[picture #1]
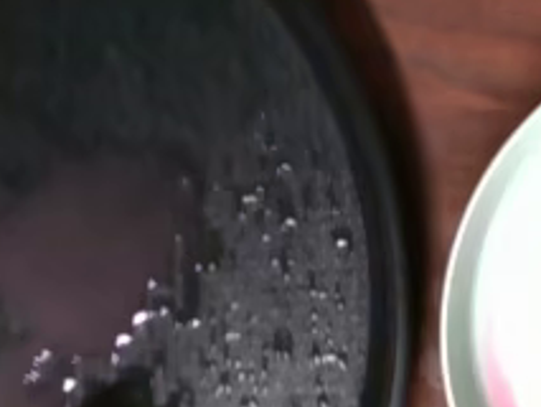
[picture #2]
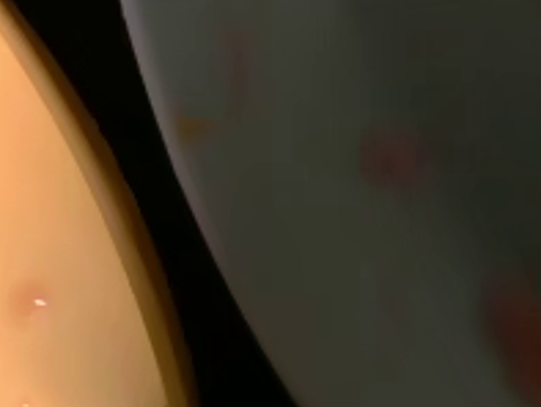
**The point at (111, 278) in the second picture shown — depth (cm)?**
About 9.2 cm

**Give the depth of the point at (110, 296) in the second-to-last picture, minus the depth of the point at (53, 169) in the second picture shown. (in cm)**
21.9 cm

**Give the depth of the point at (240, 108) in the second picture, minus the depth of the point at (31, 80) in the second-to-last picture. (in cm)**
-23.9 cm

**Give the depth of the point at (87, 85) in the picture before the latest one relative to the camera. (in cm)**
About 31.3 cm

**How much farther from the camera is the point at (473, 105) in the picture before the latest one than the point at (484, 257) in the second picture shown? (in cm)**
19.2 cm

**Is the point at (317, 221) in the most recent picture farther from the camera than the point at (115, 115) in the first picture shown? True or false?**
False

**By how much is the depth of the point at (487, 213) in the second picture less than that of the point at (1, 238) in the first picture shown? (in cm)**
24.4 cm

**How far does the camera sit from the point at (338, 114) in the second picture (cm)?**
About 8.0 cm

